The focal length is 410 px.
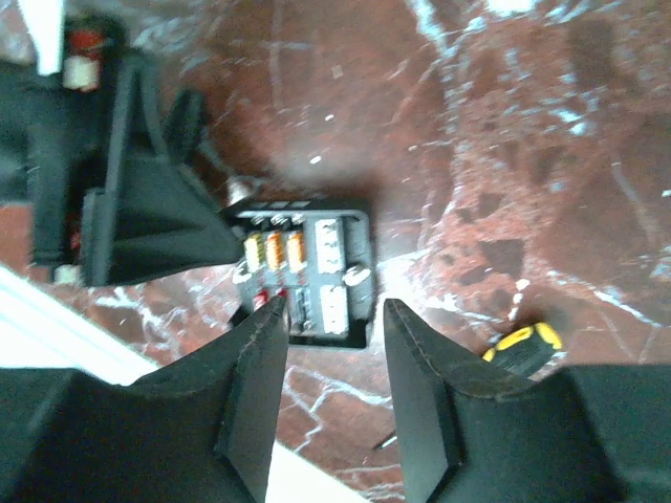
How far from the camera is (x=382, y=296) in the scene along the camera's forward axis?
26.0cm

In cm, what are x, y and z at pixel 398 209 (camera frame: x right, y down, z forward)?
(3.5, -2.6, 23.7)

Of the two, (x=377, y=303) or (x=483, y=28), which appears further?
(x=377, y=303)

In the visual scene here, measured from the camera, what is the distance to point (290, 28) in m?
0.214

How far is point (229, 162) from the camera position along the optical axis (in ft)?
0.811

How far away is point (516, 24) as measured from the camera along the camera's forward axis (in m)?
0.194

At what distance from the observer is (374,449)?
0.306 metres

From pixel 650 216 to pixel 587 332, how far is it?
2.92 inches

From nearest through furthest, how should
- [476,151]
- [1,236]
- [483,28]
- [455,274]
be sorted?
[483,28] → [476,151] → [455,274] → [1,236]

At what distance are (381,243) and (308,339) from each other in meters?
0.072

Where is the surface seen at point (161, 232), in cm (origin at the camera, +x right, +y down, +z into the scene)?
(-8.3, -1.1, 19.4)

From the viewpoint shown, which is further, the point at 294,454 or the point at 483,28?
the point at 294,454

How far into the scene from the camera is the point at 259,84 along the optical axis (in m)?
0.227

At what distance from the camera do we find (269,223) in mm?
233

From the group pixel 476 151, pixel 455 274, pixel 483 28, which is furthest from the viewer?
pixel 455 274

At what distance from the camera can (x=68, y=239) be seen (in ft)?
0.552

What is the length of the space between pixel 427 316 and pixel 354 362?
0.061 metres

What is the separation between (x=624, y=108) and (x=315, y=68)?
0.155 m

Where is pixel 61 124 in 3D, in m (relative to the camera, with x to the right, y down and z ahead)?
(-0.097, -0.046, 0.143)

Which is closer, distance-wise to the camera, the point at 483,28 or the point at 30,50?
the point at 483,28

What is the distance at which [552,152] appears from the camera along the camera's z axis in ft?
0.693

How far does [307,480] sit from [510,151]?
0.289 m

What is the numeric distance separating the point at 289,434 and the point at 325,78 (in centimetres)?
25.5
